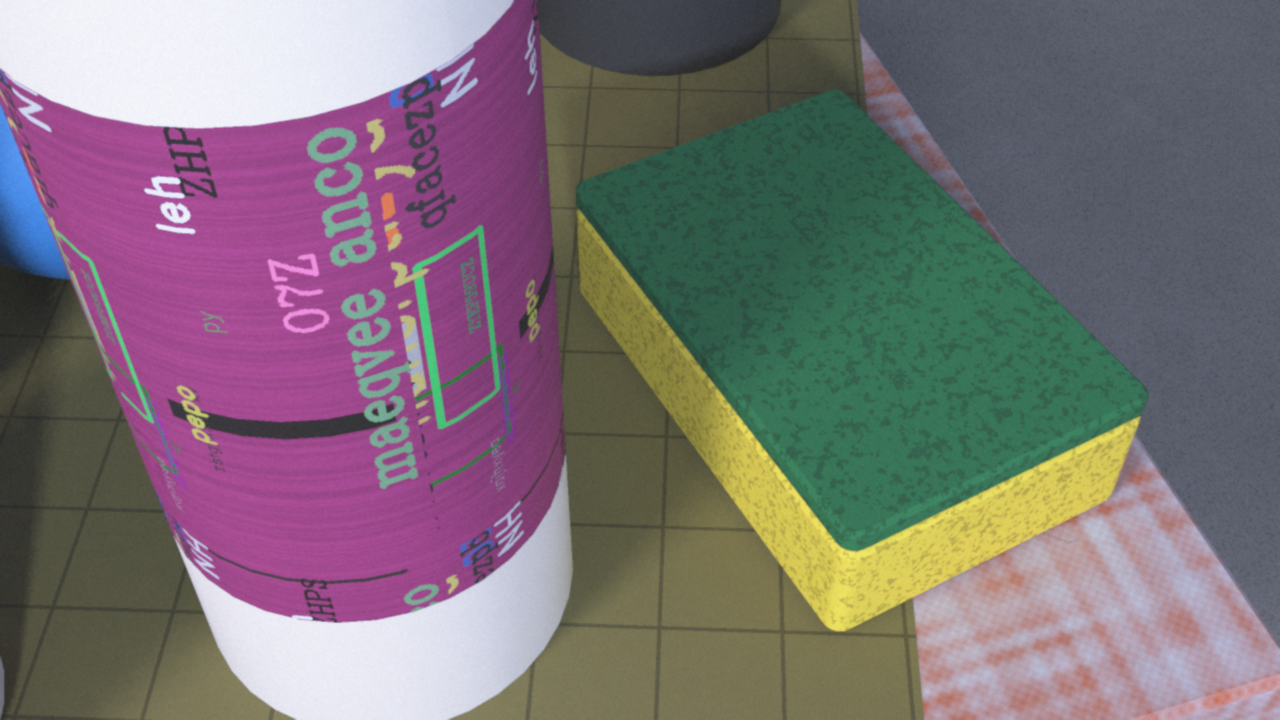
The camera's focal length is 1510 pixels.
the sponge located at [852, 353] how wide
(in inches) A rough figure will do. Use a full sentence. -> The sponge located at [852, 353] measures 3 inches across.
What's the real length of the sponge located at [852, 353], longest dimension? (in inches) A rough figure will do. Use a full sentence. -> The physical length of the sponge located at [852, 353] comes to roughly 5 inches.
